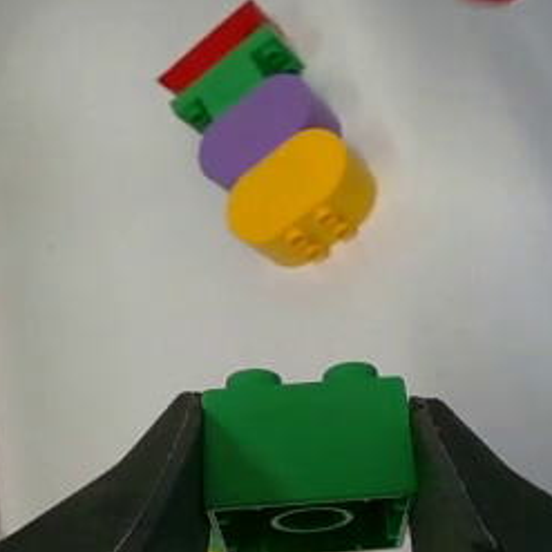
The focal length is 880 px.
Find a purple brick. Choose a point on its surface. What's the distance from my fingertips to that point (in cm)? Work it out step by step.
Where the fingertips would meet: at (310, 422), depth ≈ 14.9 cm
Purple brick: at (282, 106), depth ≈ 40.1 cm
Forward = object depth − fingertip depth = 40.1 − 14.9 = 25.2 cm
Right of the fingertips ≈ -1.7 cm
Down from the fingertips ≈ -10.7 cm
Straight-line distance = √(forward² + right² + down²) = √(25.2² + (-1.7)² + (-10.7)²) = 27.4 cm
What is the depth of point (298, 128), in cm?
39.3
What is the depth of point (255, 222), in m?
0.386
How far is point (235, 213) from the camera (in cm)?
39.3
